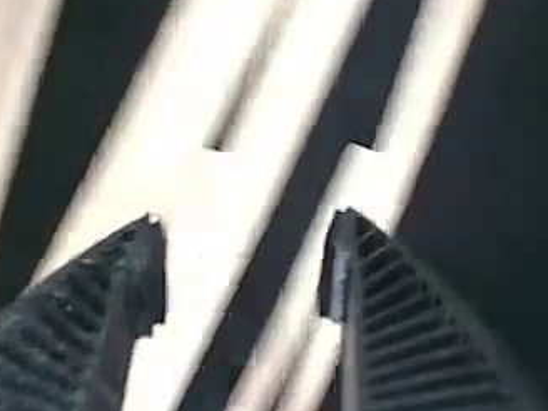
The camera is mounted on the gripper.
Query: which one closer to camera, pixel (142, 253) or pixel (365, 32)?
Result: Looks like pixel (142, 253).
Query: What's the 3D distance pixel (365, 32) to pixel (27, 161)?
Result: About 82 mm, straight-line.
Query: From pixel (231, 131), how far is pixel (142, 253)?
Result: Best guess: 55 mm.
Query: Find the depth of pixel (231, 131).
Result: Roughly 171 mm from the viewpoint.
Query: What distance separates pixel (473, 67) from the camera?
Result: The depth is 178 mm.
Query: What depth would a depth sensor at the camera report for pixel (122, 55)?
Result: Estimated at 168 mm.
